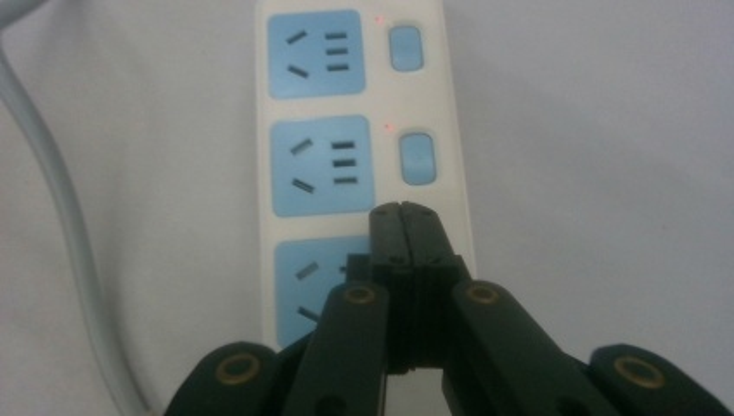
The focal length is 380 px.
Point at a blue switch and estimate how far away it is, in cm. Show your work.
Location: (416, 158)
Edges: (415, 132), (420, 183)
Size in the image = sqrt((420 - 415)^2 + (183 - 132)^2) = 51 px
Actual size ≈ 1.8 cm
Distance = focal length * actual size / size in the image = 380 * 1.8 / 51 = 13.4 cm
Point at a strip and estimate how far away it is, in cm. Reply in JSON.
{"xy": [355, 130], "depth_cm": 12.9}
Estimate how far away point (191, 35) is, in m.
0.168
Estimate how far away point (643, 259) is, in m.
0.149
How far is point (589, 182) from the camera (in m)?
0.155
